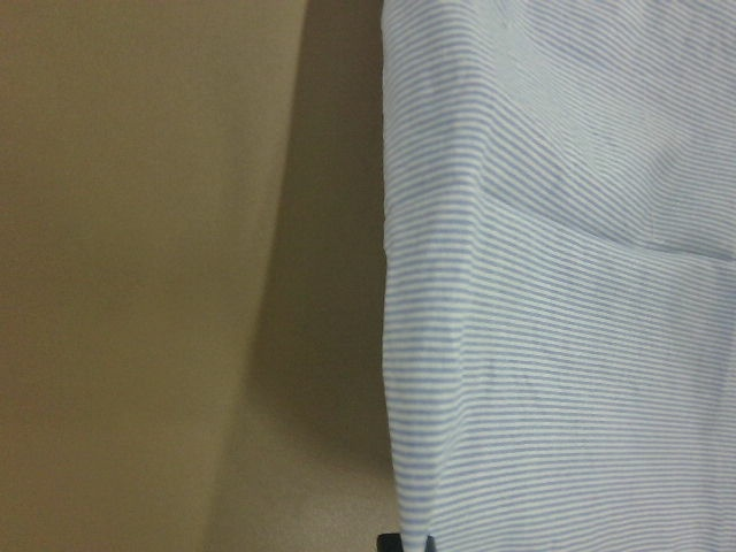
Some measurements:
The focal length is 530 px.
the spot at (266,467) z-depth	20 centimeters
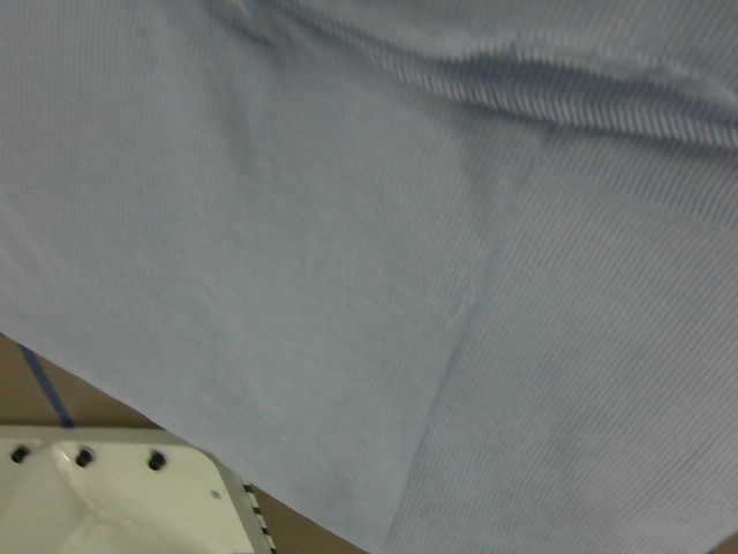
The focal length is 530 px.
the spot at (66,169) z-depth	25 centimeters
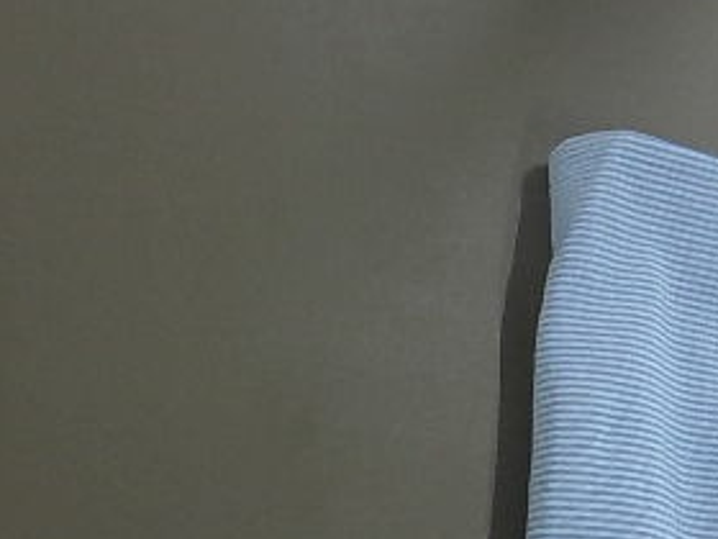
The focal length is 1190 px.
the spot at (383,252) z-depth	38 centimeters
